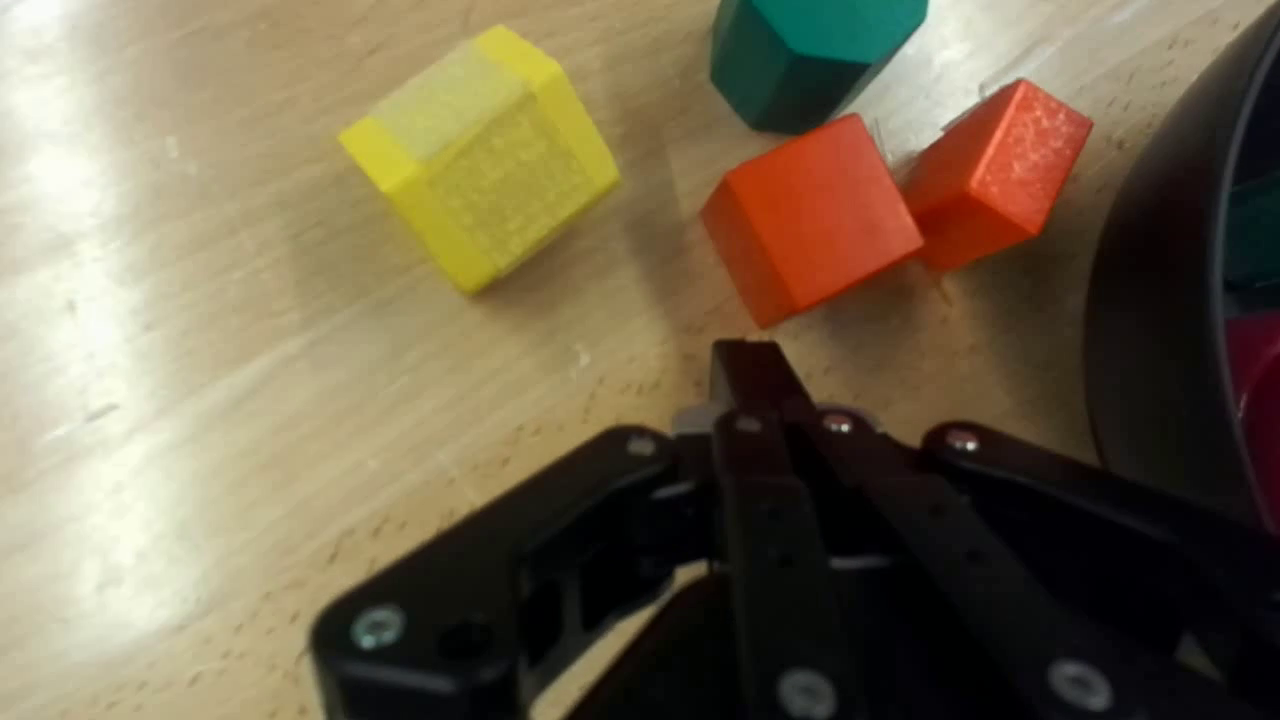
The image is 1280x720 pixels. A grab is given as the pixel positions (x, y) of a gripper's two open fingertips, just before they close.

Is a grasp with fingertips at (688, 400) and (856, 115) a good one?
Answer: No

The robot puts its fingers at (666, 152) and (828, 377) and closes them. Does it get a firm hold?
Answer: Yes

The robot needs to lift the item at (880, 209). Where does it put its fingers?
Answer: [[648, 136], [899, 369]]

